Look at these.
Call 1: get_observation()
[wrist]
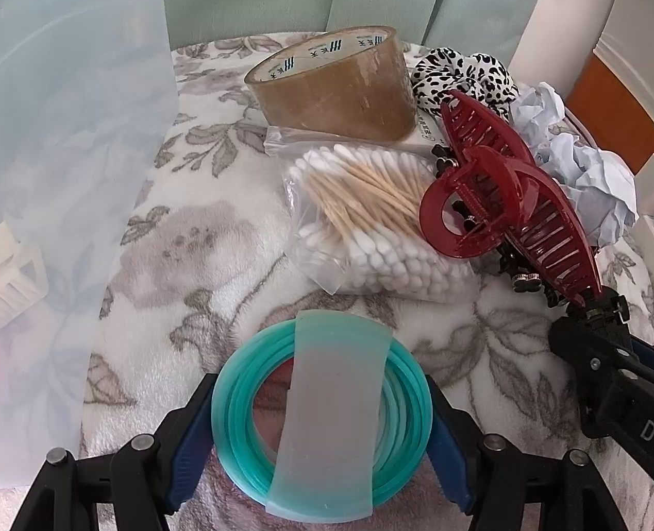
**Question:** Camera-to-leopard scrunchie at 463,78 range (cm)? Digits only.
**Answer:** 15.1

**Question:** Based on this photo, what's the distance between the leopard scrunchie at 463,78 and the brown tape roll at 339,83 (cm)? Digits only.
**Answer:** 8.5

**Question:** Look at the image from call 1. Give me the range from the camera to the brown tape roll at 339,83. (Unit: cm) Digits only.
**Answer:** 12.3

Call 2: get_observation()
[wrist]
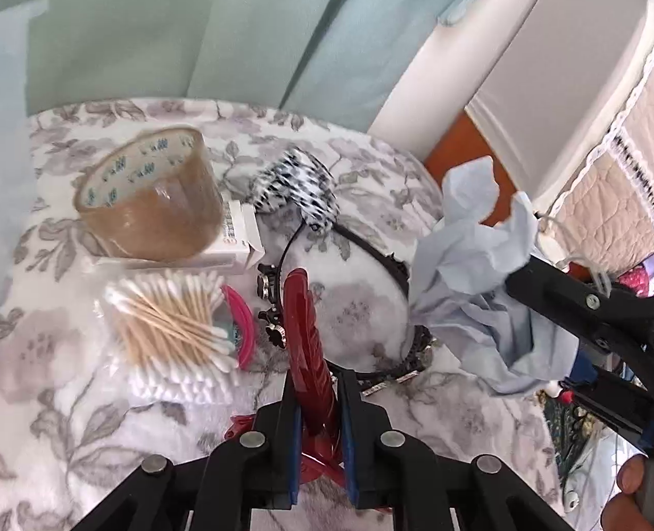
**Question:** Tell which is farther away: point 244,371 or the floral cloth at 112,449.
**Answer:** point 244,371

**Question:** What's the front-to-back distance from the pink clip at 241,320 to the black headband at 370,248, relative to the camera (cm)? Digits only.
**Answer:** 7.8

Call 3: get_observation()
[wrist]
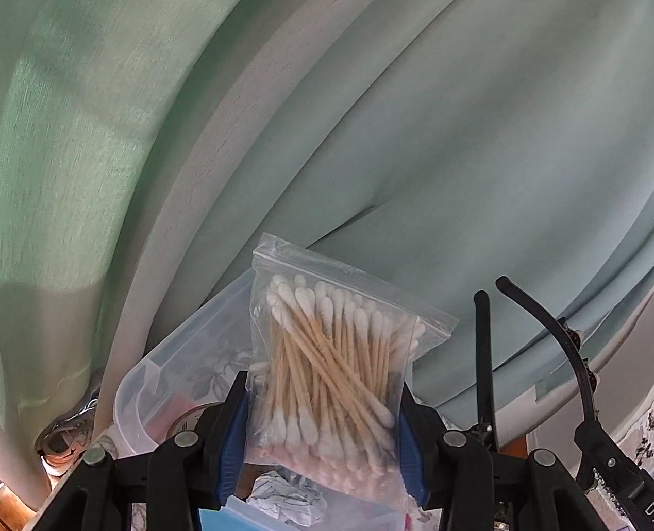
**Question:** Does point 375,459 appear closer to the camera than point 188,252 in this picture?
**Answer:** Yes

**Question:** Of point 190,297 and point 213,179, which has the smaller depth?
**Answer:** point 213,179

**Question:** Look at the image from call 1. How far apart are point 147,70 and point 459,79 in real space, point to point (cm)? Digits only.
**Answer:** 18.3

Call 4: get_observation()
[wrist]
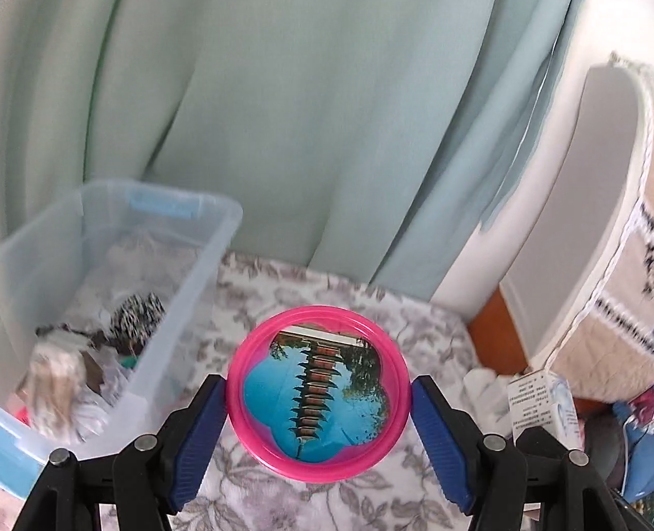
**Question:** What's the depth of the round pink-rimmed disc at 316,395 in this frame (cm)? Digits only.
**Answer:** 10.9

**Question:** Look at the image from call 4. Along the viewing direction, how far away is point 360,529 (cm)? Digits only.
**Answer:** 22.0

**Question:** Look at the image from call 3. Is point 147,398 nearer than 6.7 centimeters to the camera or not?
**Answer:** No

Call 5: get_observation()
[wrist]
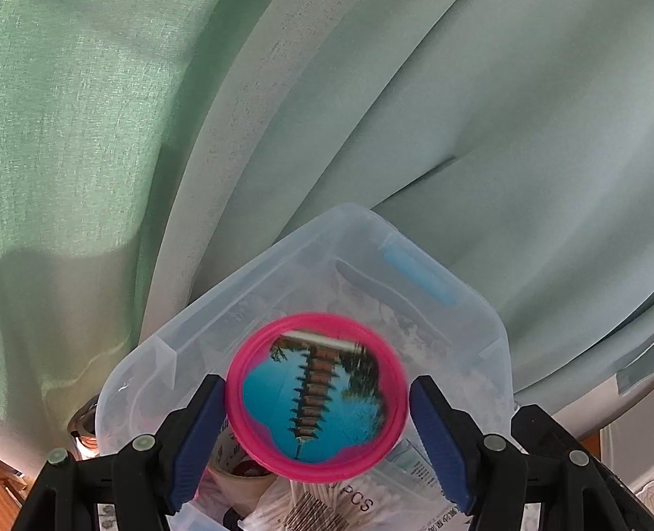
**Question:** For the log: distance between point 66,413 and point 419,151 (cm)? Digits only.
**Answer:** 66.0

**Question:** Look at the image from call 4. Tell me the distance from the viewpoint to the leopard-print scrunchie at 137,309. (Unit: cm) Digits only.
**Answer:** 33.0

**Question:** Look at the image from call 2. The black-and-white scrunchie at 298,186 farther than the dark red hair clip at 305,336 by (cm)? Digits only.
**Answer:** 10.5

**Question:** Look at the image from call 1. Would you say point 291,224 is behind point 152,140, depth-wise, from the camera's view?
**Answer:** No

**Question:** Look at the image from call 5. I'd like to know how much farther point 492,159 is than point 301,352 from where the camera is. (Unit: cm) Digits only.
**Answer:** 19.3

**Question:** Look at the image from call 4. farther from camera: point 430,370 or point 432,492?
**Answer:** point 430,370

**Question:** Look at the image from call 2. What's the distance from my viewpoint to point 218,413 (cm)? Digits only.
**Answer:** 14.5

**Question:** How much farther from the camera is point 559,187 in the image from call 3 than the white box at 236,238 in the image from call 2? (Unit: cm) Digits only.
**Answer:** 17.3

